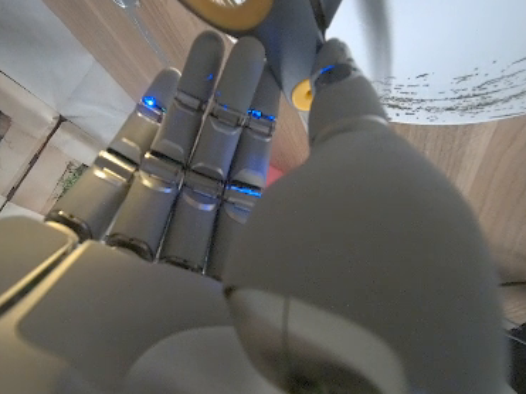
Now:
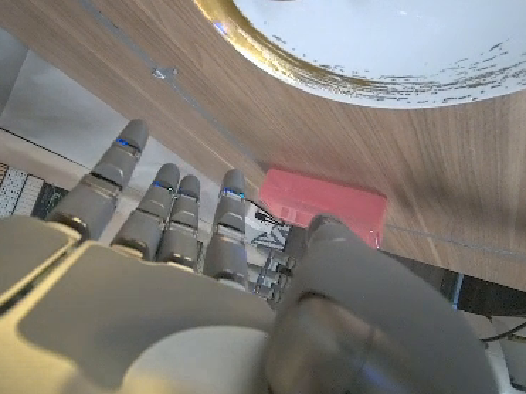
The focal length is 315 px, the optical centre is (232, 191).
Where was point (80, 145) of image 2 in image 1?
[23, 62]
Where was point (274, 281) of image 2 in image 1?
hidden
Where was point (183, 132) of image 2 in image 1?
[144, 80]
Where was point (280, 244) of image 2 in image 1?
hidden
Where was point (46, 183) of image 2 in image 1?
out of view
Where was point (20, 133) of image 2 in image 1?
out of view
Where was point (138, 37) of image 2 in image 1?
out of view
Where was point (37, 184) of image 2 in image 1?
out of view
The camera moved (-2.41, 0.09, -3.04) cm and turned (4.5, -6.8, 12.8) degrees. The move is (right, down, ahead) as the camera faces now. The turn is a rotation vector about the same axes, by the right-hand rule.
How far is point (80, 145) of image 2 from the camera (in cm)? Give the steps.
Same point in image 1: (23, 62)
Lens distortion: small, but non-square pixels can throw off triangulation
Estimated depth ≈ 63.2 cm
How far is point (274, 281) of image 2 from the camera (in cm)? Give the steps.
Same point in image 1: hidden, so can't triangulate
Estimated depth ≈ 115.6 cm
